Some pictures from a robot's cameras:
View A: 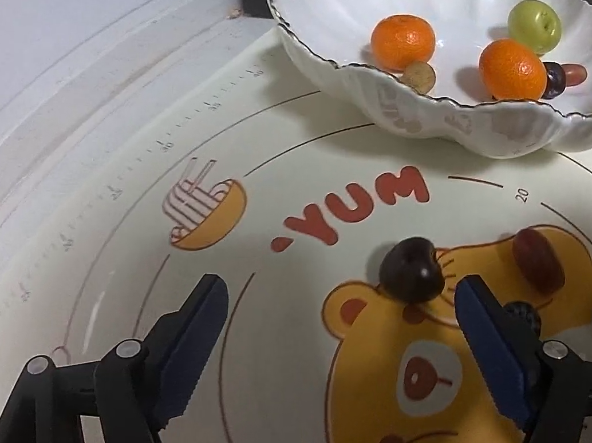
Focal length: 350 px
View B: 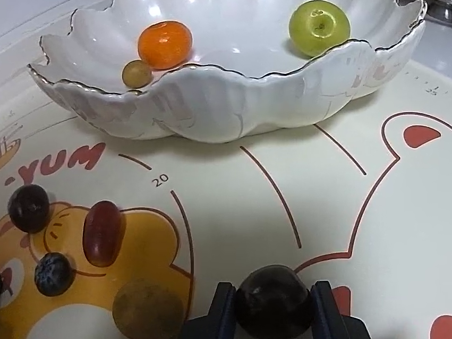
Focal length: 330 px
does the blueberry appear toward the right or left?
Left.
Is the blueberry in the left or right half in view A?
Right.
